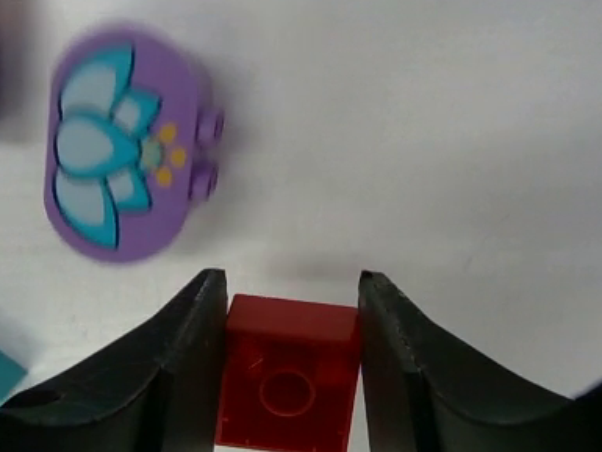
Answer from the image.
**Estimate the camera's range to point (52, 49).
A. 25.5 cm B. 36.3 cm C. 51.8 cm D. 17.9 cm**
D. 17.9 cm

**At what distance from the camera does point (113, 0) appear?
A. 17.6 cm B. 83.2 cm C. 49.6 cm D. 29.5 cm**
A. 17.6 cm

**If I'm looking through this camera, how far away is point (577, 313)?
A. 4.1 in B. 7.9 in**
B. 7.9 in

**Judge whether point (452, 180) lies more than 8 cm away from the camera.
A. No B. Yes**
B. Yes

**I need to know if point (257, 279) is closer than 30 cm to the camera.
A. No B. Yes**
B. Yes

